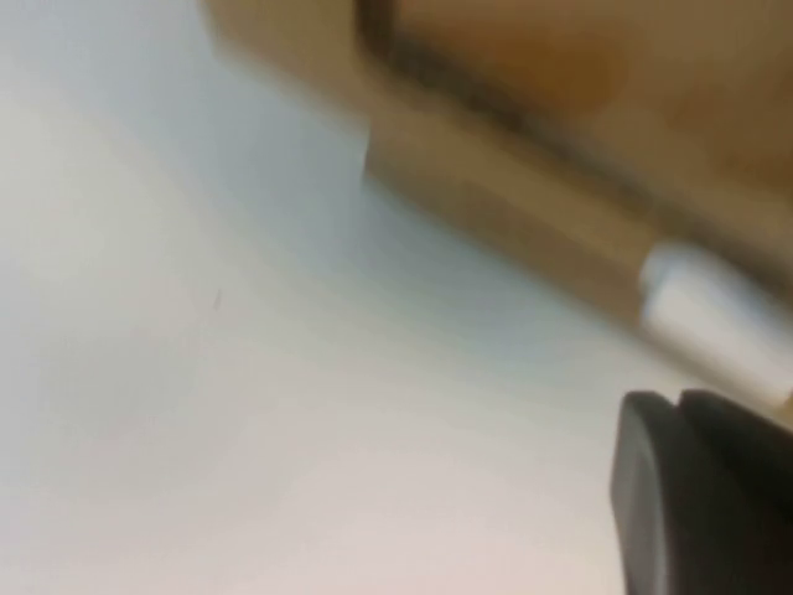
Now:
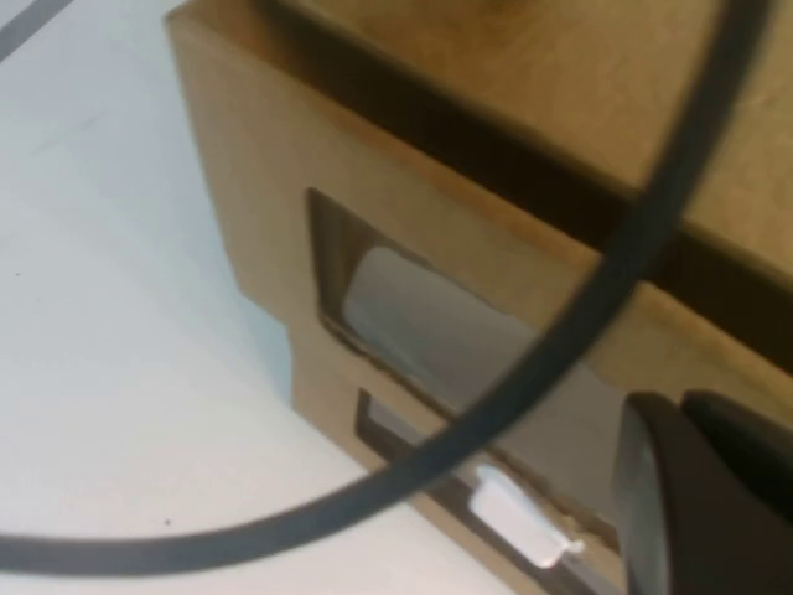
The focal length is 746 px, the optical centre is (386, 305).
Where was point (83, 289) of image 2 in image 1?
[80, 58]
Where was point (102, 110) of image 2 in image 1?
out of view
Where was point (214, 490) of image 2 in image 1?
[273, 276]
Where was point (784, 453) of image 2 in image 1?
on the gripper
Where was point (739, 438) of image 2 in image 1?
on the gripper
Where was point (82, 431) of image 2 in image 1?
[96, 213]
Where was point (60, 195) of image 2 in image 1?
out of view
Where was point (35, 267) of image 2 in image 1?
[16, 34]
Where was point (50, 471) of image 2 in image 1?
[59, 256]
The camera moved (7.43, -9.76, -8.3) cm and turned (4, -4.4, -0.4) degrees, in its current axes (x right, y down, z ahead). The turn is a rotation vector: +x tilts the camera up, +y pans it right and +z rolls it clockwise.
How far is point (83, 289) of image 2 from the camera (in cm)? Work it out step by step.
In image 1: (80, 58)
Lens distortion: small
With the camera's turn undone = (80, 58) rotated by (-4, 4.4, 0.4) degrees = (152, 119)
Parallax in y = 119 - 289 = -170 px
Pixels from centre = 119 - 305 = -186 px
Depth = (focal length * move down - pixels from centre * move ahead) / parallax = (746 * (-9.76) - (-186) * (-8.3)) / (-170) = (-7280.96 - 1543.8) / (-170) = -8824.76 / (-170) = 51.9 cm
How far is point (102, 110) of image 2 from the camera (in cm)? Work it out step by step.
In image 1: out of view, so can't triangulate
Depth ≈ 62.7 cm
